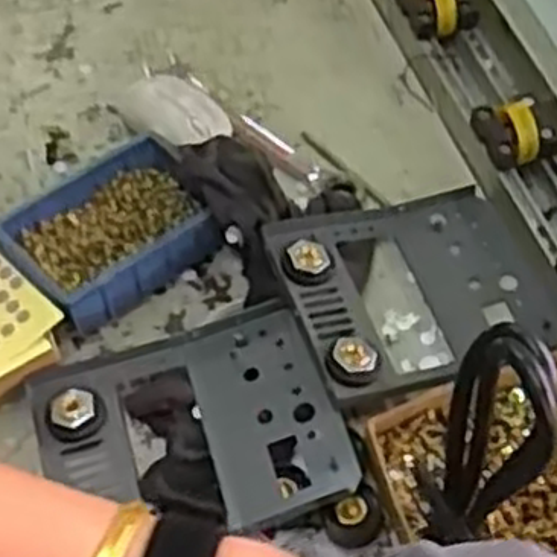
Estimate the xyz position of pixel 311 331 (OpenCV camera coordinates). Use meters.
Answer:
(0.023, 0.036, 0.704)

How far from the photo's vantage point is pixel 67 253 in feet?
2.444

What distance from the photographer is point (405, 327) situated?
0.735 meters

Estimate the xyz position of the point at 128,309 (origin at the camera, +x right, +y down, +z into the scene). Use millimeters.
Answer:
(-106, 23, 754)

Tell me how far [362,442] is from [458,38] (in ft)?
1.198

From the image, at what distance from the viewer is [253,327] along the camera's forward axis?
0.711 meters

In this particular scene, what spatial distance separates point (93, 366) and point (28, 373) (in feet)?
0.143

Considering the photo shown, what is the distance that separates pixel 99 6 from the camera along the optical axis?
927 mm

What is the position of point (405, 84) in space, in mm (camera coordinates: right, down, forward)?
(107, -161, 863)

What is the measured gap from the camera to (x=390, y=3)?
35.10 inches

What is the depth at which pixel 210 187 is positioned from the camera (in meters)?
0.733

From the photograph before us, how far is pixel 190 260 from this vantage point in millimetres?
756

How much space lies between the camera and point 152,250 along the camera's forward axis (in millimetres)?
717

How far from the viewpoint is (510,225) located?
780mm
